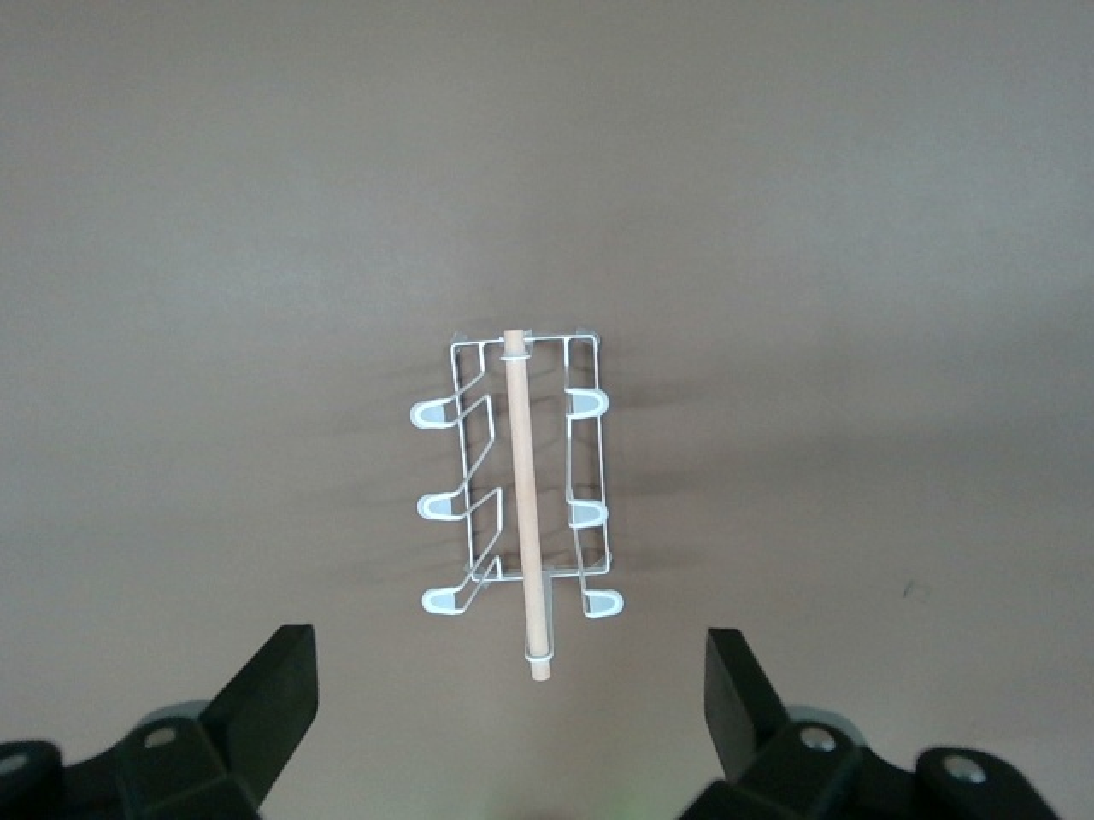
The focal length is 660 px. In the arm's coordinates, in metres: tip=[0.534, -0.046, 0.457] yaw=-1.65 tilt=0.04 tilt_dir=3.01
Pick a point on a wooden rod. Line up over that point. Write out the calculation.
Wooden rod: at (515, 337)
Where the gripper would land: (542, 423)
Error right in the image ≈ -0.013 m
Error up in the image ≈ 0.080 m
Image right, in the arm's axes = (cos(yaw), sin(yaw)) = (cos(-1.65), sin(-1.65)) = (-0.079, -0.997)
Image up, in the arm's axes = (-sin(yaw), cos(yaw)) = (0.997, -0.079)
Move = error right × image right + error up × image up = -0.013 × (-0.079, -0.997) + 0.080 × (0.997, -0.079) = (0.081, 0.007) m
Goal = tip + move = (0.534, -0.046) + (0.081, 0.007) = (0.615, -0.039) m
Length of the move = √(0.081² + 0.007²) = 0.081 m
Lined up before moving (within 0.02 m)? 0.081 ≥ 0.02, so no
